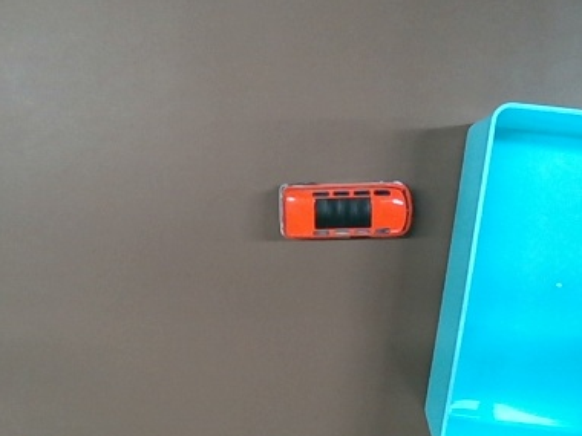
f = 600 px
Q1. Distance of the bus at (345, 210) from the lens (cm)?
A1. The bus at (345, 210) sits about 52.7 centimeters away.

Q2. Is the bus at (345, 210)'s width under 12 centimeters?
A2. yes

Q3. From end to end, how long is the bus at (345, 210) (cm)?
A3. 11.8 centimeters.

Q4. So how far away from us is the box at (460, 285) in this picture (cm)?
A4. Somewhere near 51.2 centimeters.

